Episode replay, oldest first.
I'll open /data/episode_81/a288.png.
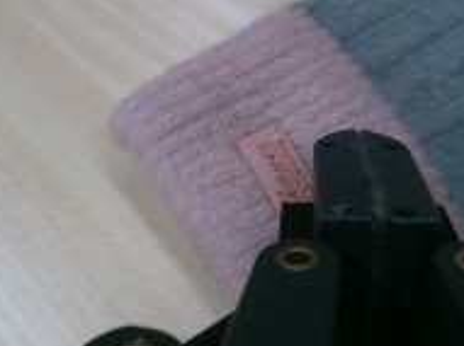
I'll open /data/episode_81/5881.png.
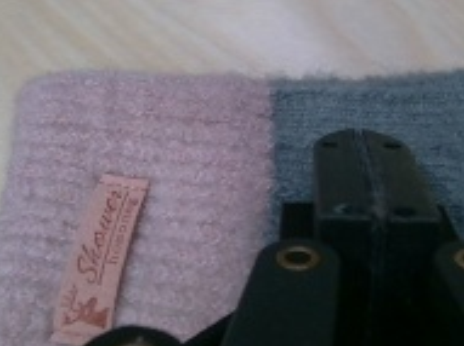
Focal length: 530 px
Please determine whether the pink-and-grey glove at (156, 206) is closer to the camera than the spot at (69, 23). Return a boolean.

True

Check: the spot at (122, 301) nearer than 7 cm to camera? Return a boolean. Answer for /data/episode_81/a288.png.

False

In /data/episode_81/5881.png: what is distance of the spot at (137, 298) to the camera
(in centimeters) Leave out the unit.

9.4

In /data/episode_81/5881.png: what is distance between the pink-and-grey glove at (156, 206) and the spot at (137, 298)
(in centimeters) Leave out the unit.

1.6

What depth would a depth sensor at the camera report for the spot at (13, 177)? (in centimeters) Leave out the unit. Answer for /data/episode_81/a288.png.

13.6

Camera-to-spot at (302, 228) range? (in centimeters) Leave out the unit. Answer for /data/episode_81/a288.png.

8.3

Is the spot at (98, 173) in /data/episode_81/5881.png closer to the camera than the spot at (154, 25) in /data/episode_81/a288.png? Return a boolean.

True

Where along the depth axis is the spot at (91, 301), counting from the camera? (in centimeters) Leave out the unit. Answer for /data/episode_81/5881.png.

9.8

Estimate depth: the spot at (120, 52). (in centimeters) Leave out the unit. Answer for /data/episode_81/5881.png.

13.7

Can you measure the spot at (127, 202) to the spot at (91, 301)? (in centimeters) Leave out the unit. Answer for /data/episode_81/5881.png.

1.8

